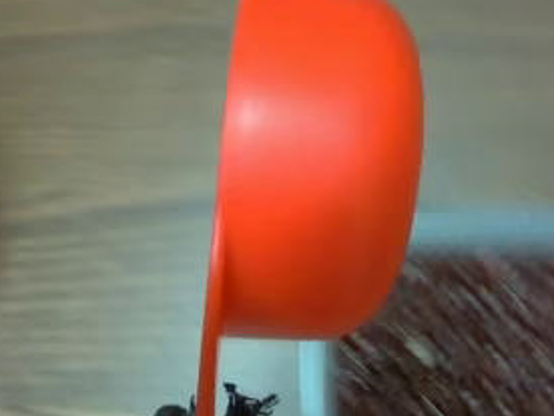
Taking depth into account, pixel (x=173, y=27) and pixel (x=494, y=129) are 18.4 cm apart.
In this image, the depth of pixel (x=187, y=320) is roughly 33.9 cm.
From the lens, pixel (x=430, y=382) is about 28.0 cm away.
